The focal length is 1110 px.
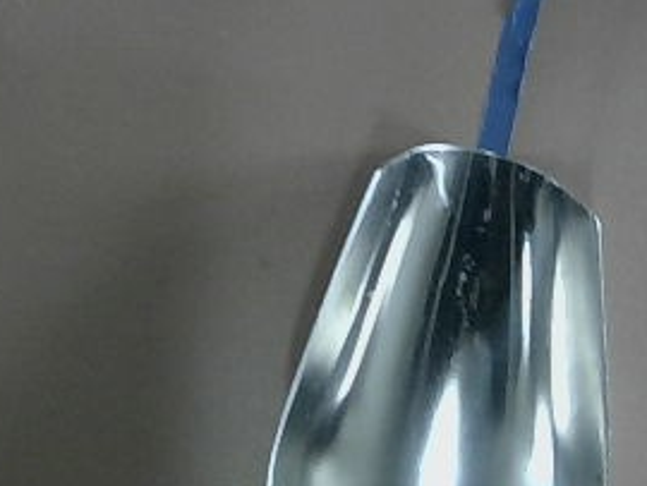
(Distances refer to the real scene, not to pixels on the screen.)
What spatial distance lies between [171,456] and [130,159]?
95 mm

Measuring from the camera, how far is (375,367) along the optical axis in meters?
0.326

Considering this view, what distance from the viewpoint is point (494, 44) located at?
34.2cm

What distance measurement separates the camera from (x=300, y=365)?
1.057ft

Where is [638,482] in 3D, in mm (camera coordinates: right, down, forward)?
(101, 77, 357)

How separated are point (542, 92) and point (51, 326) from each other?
0.171 m

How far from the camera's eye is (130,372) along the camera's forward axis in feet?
1.158

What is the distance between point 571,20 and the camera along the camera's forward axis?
1.118ft

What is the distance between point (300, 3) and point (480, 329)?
114mm

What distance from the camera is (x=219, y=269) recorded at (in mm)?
349

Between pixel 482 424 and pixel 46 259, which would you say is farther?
pixel 46 259

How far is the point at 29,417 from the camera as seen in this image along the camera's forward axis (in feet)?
1.163

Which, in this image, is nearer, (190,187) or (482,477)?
(482,477)

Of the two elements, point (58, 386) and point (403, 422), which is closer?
point (403, 422)

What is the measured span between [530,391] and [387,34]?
0.117m

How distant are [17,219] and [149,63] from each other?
0.209 ft

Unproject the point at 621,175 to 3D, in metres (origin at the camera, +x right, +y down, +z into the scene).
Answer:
(0.094, -0.021, 0.347)

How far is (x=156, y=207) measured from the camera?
348 millimetres

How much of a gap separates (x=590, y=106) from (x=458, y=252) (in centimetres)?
6.4

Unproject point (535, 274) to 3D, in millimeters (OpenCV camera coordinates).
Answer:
(64, 9, 332)

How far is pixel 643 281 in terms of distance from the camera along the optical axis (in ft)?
1.149
